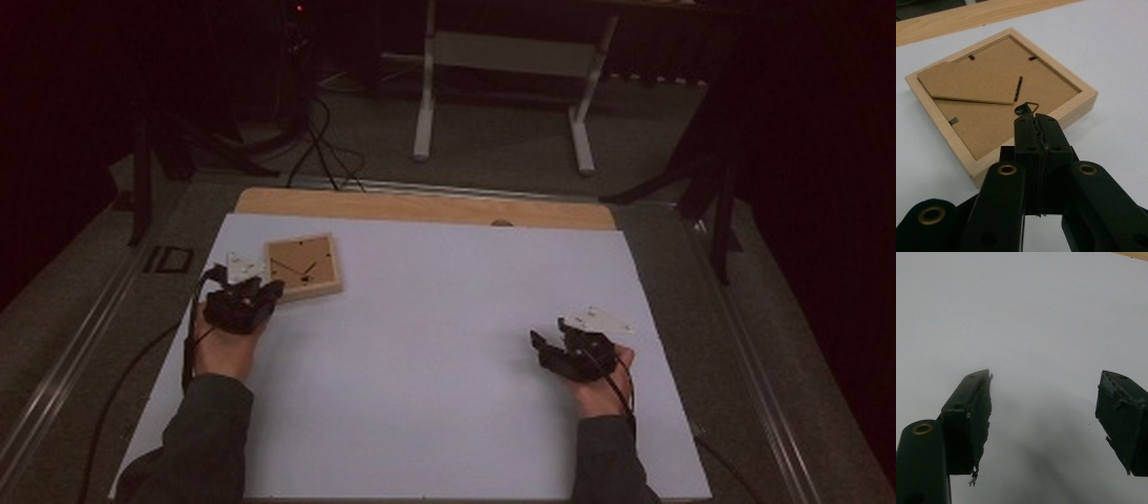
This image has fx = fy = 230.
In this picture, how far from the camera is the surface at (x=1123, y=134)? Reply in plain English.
0.201 metres, roughly.
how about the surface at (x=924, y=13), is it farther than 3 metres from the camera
No
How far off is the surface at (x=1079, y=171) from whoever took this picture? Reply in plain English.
It's roughly 0.073 metres from the lens.
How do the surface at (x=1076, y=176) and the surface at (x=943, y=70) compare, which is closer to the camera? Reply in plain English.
The surface at (x=1076, y=176) is closer to the camera.
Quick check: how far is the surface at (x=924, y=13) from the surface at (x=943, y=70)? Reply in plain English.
approx 1.480 metres
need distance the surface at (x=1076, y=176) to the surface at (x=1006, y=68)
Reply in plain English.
I get 0.155 metres.
